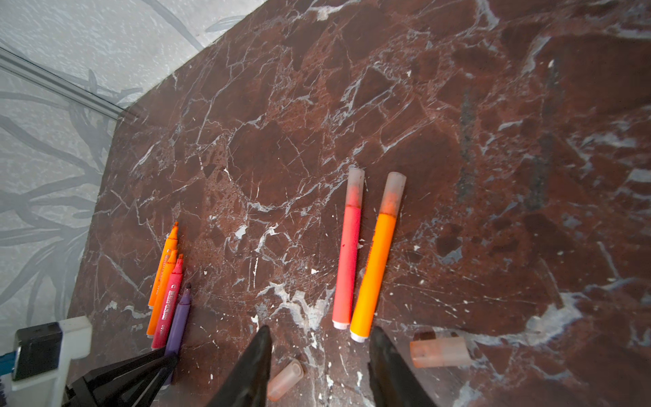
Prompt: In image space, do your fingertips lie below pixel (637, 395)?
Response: No.

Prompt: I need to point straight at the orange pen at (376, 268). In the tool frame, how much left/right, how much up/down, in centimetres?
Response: To center the orange pen at (376, 268) on the tool axis, the gripper moves 5.1 cm to the right and 4.0 cm down.

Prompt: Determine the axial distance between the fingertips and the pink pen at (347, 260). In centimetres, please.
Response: For the fingertips to be even with the pink pen at (347, 260), the arm must advance 9.8 cm.

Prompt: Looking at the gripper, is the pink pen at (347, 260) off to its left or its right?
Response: For alignment with the pink pen at (347, 260), the direction of travel is right.

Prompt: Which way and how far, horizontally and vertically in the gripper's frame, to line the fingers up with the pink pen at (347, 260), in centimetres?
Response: The alignment correction needed for the pink pen at (347, 260) in the gripper's own frame is 2.9 cm to the right and 4.4 cm down.

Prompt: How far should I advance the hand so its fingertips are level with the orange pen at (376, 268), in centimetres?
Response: In the pointing direction, the distance still to close between the jaws and the orange pen at (376, 268) is 8.4 cm.

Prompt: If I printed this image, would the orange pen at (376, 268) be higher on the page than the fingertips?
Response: Yes.

